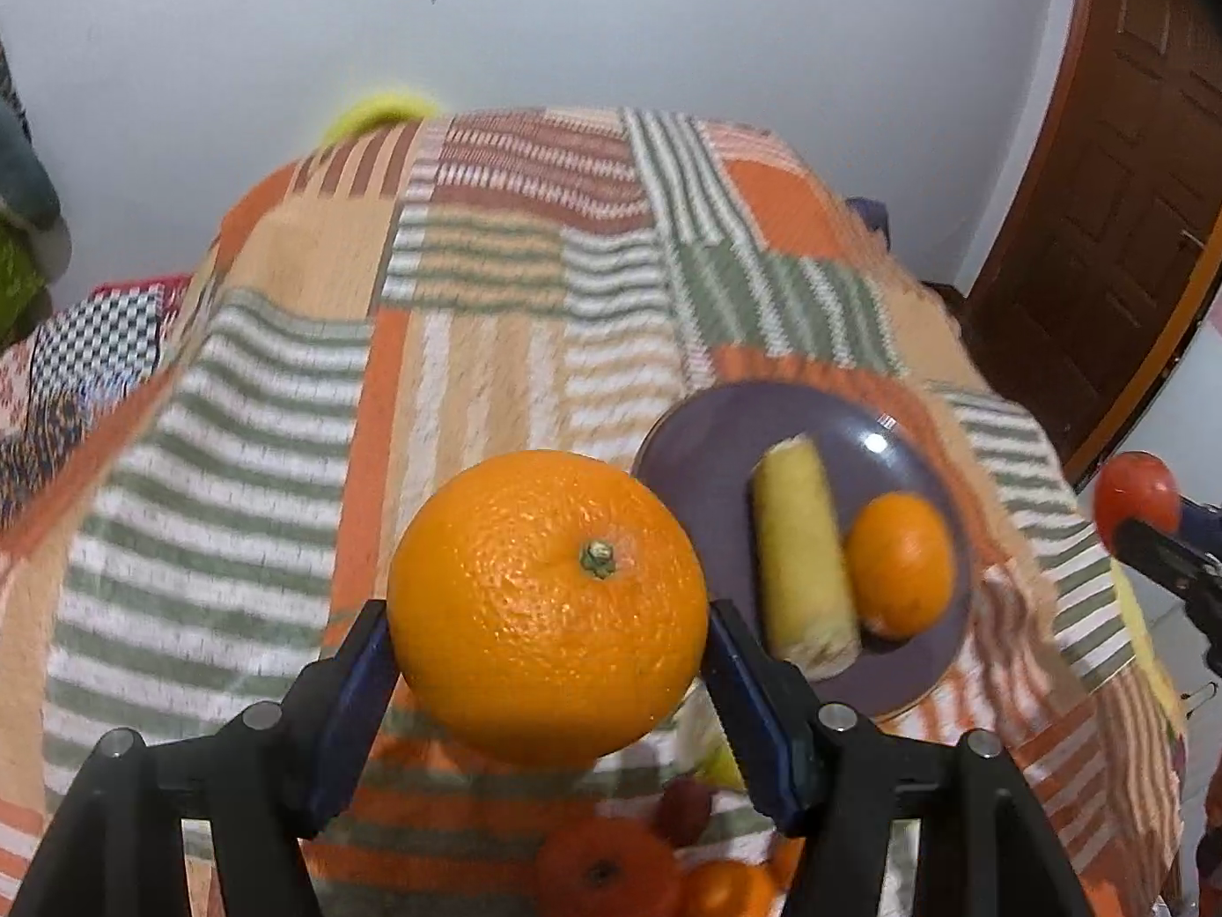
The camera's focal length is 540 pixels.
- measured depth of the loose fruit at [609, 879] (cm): 12.2
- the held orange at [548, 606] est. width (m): 0.065
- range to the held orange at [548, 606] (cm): 9.5
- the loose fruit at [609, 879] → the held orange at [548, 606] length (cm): 9.9
